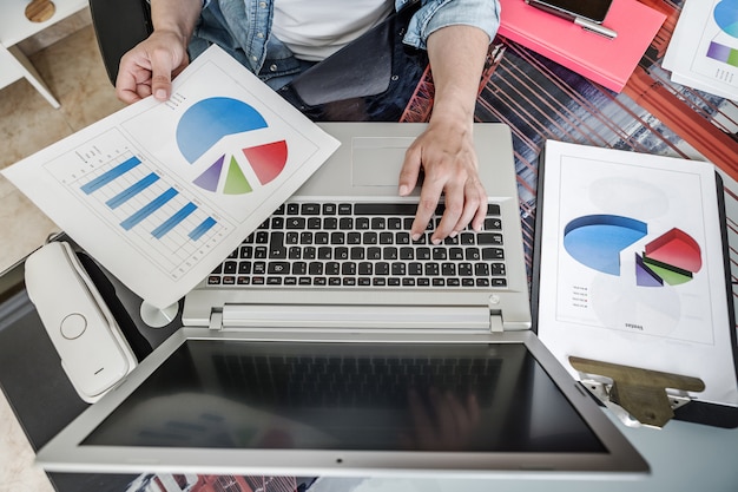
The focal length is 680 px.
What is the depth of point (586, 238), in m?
0.70
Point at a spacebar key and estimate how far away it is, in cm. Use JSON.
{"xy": [386, 209], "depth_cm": 69.8}
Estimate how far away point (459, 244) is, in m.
0.68
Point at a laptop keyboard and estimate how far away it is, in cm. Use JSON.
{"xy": [363, 249], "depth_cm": 67.9}
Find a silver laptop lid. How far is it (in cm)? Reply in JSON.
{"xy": [348, 408], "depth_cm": 53.7}
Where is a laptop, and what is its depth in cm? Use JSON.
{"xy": [357, 345], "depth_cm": 62.4}
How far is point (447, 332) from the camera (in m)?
0.65
